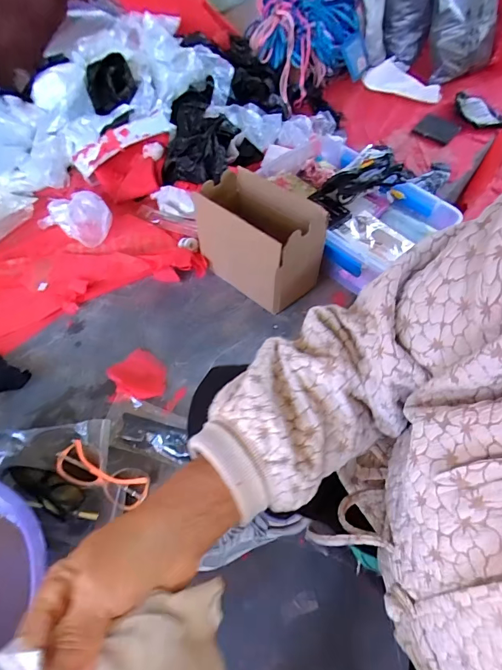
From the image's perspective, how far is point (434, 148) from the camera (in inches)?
42.64

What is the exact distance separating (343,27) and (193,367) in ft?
3.822

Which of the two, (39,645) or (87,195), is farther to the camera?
(87,195)

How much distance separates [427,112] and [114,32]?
0.896 metres

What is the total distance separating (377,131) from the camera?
114.3 cm

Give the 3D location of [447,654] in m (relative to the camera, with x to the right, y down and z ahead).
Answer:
(0.108, 0.175, 0.216)

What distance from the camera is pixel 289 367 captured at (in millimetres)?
298

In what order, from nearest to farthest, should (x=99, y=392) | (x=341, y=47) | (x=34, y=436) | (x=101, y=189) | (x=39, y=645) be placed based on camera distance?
(x=39, y=645)
(x=34, y=436)
(x=99, y=392)
(x=101, y=189)
(x=341, y=47)

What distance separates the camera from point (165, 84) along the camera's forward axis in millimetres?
982

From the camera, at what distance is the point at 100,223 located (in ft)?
2.744

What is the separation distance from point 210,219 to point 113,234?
0.837 ft

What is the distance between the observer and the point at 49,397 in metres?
0.643

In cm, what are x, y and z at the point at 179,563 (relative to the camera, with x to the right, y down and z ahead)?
(-4.4, 14.2, 24.4)

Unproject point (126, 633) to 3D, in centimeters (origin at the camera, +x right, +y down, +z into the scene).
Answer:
(-6.8, 16.3, 21.5)

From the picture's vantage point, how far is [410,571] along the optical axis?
247 millimetres

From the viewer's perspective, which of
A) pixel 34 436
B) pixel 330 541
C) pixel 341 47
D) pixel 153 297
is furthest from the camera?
pixel 341 47

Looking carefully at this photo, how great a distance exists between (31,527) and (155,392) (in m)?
0.246

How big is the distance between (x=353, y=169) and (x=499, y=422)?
74.2 cm

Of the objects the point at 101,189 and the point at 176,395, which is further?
the point at 101,189

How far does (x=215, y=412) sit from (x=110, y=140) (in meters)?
0.760

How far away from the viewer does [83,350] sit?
2.271ft

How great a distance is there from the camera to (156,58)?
991 mm

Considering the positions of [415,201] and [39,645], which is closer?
[39,645]
